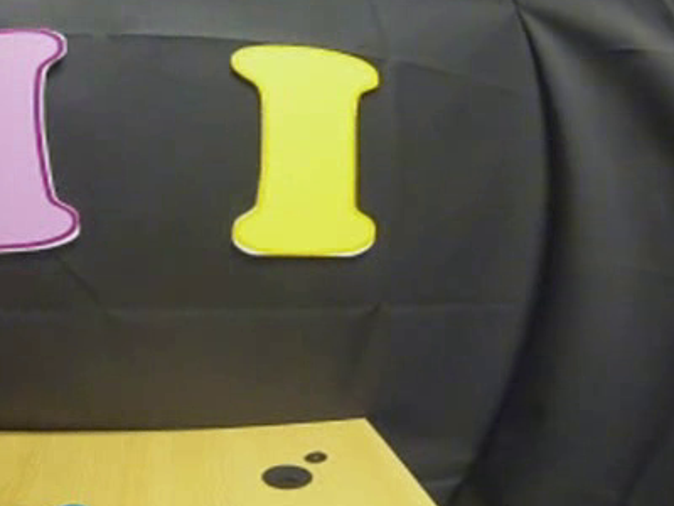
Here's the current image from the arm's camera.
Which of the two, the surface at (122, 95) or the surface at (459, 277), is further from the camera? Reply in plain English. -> Farther: the surface at (459, 277)
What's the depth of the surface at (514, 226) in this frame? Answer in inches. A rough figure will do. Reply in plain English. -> It's 27 inches away.
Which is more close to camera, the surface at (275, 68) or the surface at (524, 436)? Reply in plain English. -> The surface at (275, 68) is the nearer one.
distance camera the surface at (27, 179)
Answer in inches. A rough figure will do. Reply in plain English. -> Around 17 inches.
